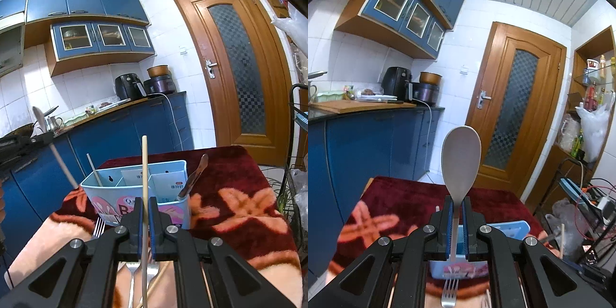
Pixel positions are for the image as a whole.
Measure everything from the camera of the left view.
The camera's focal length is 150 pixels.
<question>How far is point (121, 189) from where the picture was taken?</question>
<answer>roughly 8.1 in</answer>
<question>How much more depth does the plush rug at (238, 201) have than the pale wooden chopstick at (144, 165)?</question>
<answer>roughly 4.0 in</answer>
<question>Let me check the distance from the brown-handled utensil at (193, 177) to the pale wooden chopstick at (144, 165).</question>
<answer>roughly 2.5 in</answer>
<question>How far is the brown-handled utensil at (193, 177) from where the picture was taken?</question>
<answer>roughly 6.5 in</answer>
<question>Say which is nearer to the lens: point (209, 249) or the loose chopstick at (155, 282).</question>
<answer>point (209, 249)</answer>
